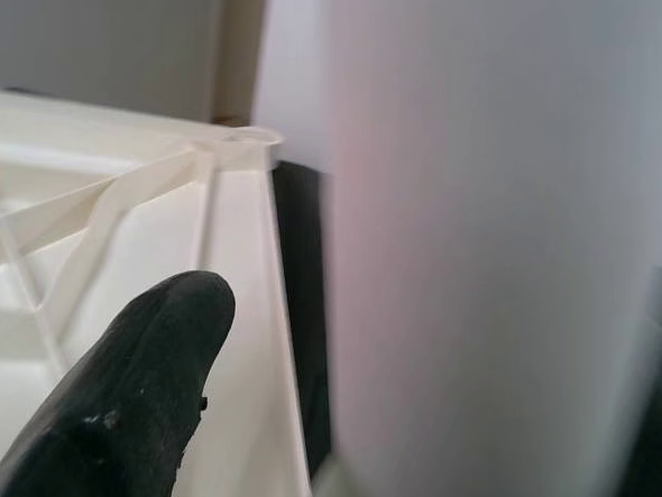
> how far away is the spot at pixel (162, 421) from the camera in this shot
6.5 cm.
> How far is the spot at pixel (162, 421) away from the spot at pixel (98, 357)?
1.3 cm.
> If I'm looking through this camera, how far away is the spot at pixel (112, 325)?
7.7 cm.
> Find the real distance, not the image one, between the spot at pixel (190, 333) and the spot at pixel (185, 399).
1.1 cm.
